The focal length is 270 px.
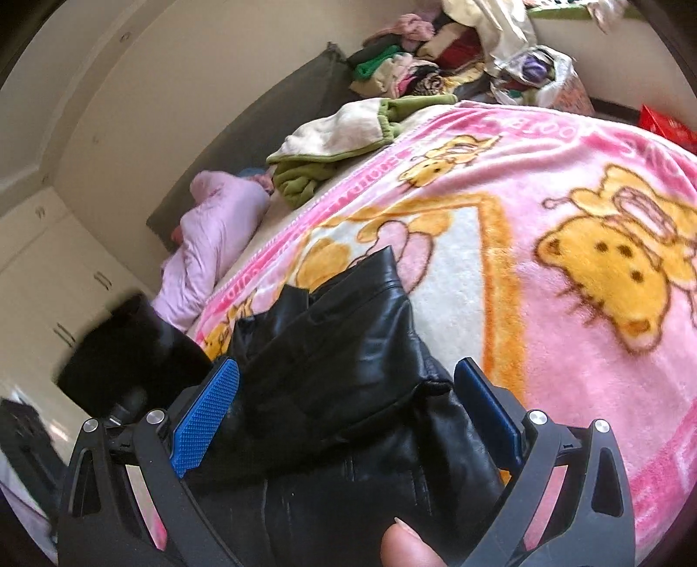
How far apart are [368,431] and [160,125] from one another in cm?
258.6

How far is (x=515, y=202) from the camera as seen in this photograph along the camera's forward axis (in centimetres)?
26.5

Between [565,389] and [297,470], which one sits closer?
[565,389]

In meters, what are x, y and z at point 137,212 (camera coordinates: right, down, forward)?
(-2.022, -0.712, 1.935)

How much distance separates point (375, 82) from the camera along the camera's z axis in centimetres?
124.5

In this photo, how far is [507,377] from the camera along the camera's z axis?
166 millimetres

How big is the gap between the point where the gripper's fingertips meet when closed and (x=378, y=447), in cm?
11.6

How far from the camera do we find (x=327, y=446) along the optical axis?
0.665 feet

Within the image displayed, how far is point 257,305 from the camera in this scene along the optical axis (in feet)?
1.74

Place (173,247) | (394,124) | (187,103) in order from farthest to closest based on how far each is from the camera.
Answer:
(173,247), (187,103), (394,124)

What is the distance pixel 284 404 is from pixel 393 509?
0.549 ft

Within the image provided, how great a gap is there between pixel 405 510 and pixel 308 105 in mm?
2089

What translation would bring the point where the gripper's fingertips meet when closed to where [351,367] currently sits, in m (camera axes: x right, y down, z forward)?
(0.004, 0.037, 0.106)

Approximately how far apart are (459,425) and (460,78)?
1.70 meters

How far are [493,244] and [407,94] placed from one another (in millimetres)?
1448

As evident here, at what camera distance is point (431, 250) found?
1.045 feet

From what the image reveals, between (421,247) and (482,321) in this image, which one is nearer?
(482,321)

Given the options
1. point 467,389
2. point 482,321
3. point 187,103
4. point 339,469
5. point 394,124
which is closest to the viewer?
point 467,389

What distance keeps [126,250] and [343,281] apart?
9.718 feet

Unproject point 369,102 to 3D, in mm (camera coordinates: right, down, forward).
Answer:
(94, -740, 896)

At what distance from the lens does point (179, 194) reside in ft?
5.99

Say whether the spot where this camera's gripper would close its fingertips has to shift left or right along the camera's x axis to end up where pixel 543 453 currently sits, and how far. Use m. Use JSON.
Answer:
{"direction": "right", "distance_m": 0.052}

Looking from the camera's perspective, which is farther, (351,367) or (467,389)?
(351,367)

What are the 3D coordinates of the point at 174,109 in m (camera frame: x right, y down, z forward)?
(-1.431, -1.476, 1.528)

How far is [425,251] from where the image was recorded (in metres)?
0.32

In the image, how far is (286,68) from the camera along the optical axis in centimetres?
155.4

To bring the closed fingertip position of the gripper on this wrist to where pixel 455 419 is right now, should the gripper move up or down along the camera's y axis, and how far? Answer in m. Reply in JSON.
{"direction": "down", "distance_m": 0.055}
